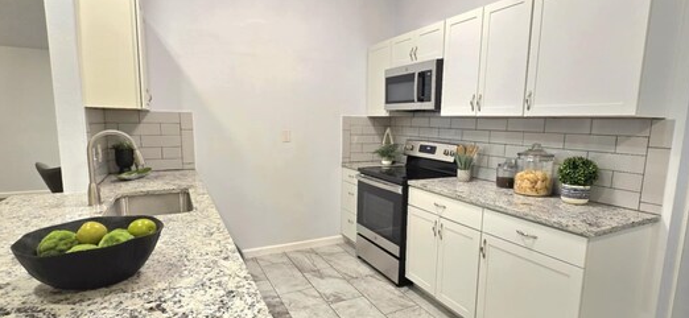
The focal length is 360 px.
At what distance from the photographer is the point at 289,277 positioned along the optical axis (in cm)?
297

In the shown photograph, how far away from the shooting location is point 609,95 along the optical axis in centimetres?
167

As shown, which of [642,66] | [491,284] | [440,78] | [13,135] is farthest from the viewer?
[13,135]

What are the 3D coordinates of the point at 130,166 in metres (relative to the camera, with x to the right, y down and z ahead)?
(-1.58, 0.06, 2.71)

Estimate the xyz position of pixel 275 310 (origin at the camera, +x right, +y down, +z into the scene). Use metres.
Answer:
(-0.47, 1.05, 2.48)

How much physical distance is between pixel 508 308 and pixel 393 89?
76.5 inches

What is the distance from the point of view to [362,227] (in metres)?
3.23

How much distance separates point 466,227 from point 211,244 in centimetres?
148

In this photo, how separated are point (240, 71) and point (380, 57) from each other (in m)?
1.28

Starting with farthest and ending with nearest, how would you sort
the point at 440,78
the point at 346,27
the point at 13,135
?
1. the point at 13,135
2. the point at 346,27
3. the point at 440,78

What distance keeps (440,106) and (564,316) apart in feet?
5.26

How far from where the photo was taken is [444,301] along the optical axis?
2.33 meters

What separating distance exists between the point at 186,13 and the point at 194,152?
111 centimetres

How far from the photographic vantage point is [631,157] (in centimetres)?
183

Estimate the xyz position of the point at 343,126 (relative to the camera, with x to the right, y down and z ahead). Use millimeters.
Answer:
(-2, -326, 3605)

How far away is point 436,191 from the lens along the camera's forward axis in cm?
233

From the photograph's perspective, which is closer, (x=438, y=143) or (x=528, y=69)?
(x=528, y=69)

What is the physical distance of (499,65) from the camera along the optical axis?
7.25ft

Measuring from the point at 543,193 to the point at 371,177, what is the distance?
1.34 m

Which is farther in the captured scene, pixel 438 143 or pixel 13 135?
pixel 13 135

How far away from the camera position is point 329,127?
3.56 metres

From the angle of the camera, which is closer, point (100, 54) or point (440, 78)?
point (100, 54)

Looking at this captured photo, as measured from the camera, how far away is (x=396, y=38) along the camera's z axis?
3.15 metres
